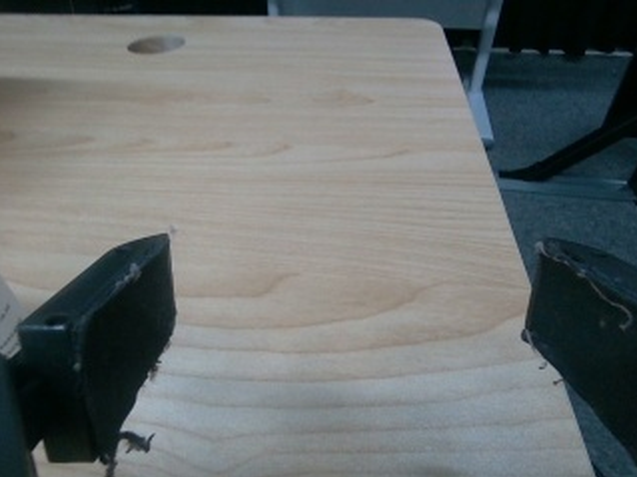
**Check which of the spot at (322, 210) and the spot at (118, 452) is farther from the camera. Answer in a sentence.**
In terms of distance to the camera, between the spot at (322, 210) and the spot at (118, 452) the larger belongs to the spot at (322, 210).

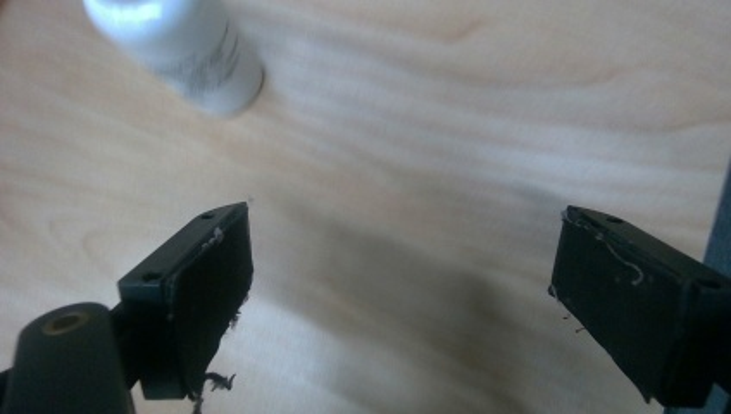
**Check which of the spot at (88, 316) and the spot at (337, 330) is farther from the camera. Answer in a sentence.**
In terms of distance to the camera, between the spot at (88, 316) and the spot at (337, 330) the larger belongs to the spot at (337, 330).

